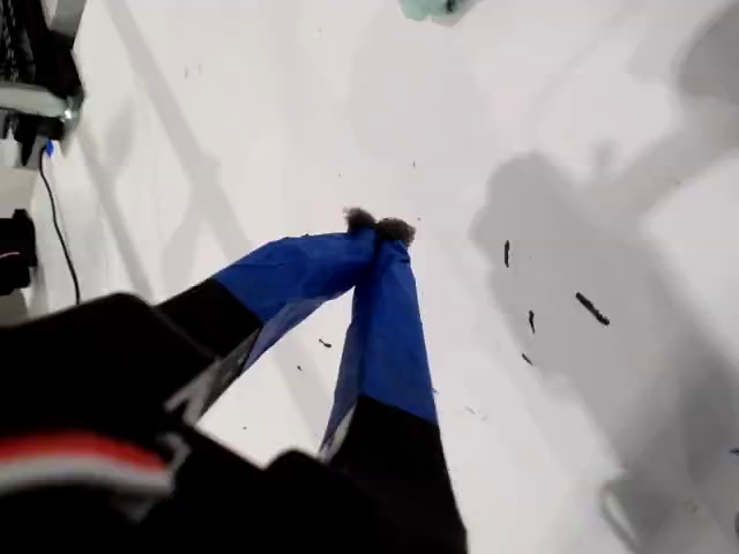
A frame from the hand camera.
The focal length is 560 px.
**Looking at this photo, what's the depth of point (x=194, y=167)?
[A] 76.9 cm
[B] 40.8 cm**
B

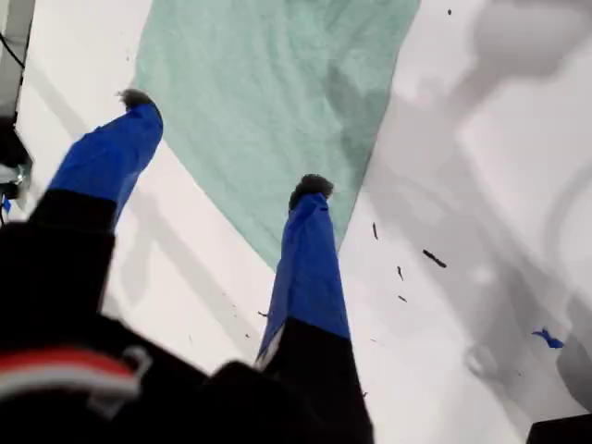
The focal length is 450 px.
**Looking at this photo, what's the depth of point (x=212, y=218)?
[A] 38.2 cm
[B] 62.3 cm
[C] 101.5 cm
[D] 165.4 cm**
A

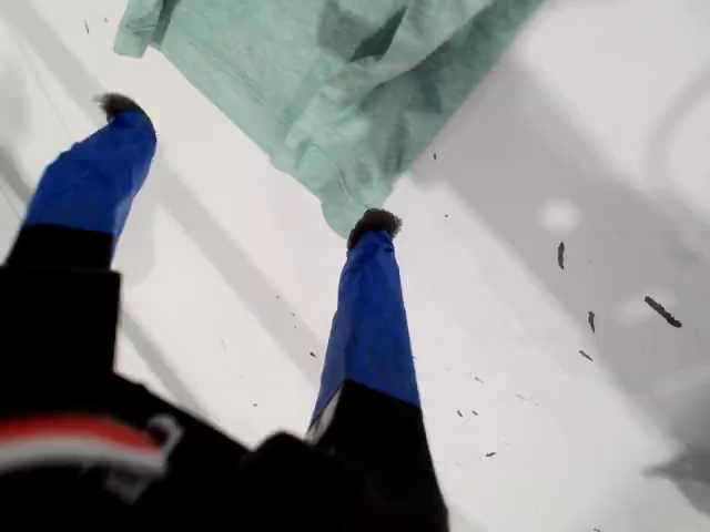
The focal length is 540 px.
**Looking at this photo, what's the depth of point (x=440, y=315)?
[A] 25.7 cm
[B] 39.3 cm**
A

